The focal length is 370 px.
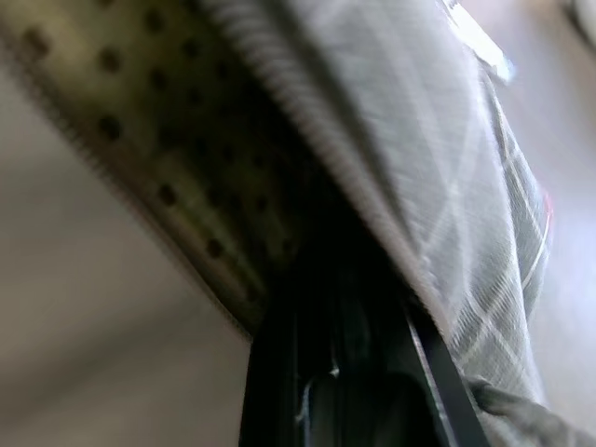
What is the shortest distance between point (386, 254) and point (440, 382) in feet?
0.070

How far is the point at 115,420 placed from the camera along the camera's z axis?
3.03 inches

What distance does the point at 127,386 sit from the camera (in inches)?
3.15

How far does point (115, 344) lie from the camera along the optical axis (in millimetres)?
82

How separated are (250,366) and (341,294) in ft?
0.063

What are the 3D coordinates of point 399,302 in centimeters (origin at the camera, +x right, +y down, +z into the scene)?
(1.8, 1.3, 6.1)

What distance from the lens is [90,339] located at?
81 mm

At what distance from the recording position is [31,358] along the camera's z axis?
0.077 m

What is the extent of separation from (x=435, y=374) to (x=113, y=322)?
6.9 centimetres

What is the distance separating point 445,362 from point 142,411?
2.48 inches

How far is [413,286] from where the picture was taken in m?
0.062

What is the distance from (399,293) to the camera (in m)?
0.061

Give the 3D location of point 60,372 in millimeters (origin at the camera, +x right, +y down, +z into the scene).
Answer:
(-50, 32, 78)

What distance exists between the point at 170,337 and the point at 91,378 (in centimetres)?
1.8

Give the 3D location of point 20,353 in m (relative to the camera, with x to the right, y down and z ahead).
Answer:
(-0.057, 0.027, 0.076)

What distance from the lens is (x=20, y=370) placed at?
0.075m

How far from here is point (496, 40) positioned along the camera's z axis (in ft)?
0.802
